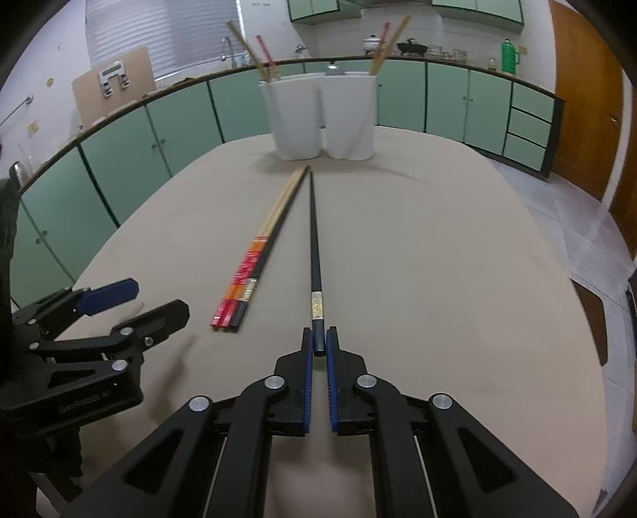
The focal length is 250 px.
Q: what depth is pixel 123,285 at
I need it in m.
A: 0.145 meters or so.
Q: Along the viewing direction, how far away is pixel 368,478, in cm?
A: Approximately 8.0 centimeters.
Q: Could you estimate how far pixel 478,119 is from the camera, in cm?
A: Somewhere near 135.1 centimeters.
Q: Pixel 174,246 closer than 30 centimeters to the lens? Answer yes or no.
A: yes
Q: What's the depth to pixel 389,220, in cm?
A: Roughly 20.2 centimeters from the viewpoint.
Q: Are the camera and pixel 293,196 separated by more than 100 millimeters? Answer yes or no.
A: yes
